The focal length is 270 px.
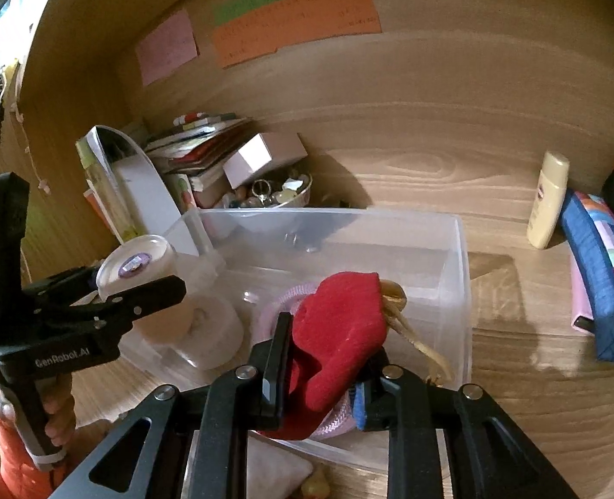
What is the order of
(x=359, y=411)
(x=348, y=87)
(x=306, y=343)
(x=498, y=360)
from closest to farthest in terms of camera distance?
(x=359, y=411)
(x=306, y=343)
(x=498, y=360)
(x=348, y=87)

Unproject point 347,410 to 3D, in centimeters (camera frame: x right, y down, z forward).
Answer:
(2.1, 8.7, 12.5)

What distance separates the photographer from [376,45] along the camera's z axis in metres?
0.20

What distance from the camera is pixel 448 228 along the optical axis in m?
0.17

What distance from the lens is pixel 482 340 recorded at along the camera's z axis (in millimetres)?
160

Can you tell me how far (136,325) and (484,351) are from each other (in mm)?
247

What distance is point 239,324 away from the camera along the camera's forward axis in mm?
210

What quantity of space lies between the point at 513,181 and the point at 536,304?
0.14 meters

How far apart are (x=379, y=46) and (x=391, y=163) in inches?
5.30

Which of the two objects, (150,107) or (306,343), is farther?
(150,107)

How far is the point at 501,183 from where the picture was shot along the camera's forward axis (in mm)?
230

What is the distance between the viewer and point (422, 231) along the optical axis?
0.18m

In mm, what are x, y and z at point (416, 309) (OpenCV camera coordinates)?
(89, 48, 200)

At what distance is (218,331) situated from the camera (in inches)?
7.46

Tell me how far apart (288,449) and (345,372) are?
0.11 metres

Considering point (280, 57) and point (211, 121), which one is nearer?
point (280, 57)

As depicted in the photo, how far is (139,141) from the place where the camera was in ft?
1.25

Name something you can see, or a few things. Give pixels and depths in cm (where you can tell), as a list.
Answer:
- pale yellow lotion bottle [548, 198]
- similar pale round container [206, 332]: 18.8 cm
- blue patchwork pouch [606, 276]
